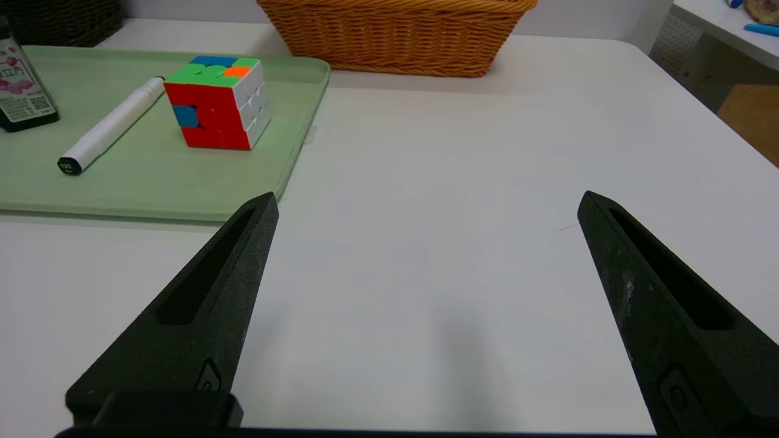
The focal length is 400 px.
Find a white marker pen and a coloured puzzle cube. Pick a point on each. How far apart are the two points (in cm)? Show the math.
White marker pen: pixel (98, 139), depth ≈ 31.0 cm
Coloured puzzle cube: pixel (217, 90), depth ≈ 28.7 cm
Offset in the image plane ≈ 10.9 cm
Depth offset = 31.0 − 28.7 = 2.3 cm
Total distance = √(offset in the image plane² + depth offset²) = √(10.9² + 2.3²) = 11.1 cm
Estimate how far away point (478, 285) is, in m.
0.231
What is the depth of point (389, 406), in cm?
17.9
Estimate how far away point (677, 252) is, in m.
0.256
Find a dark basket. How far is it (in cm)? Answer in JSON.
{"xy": [50, 22], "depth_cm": 43.6}
